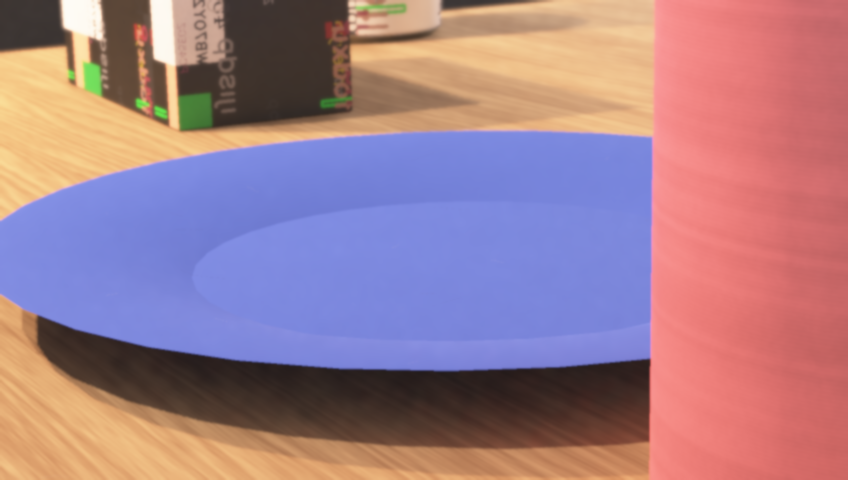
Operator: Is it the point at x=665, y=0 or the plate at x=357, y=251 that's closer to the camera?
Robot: the point at x=665, y=0
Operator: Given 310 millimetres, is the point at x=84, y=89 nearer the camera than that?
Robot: no
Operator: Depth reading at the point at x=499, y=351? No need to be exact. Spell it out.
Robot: three hundred eighteen millimetres
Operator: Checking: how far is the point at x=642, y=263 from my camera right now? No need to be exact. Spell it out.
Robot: four hundred seven millimetres
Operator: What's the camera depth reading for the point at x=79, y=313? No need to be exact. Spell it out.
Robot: three hundred forty-three millimetres
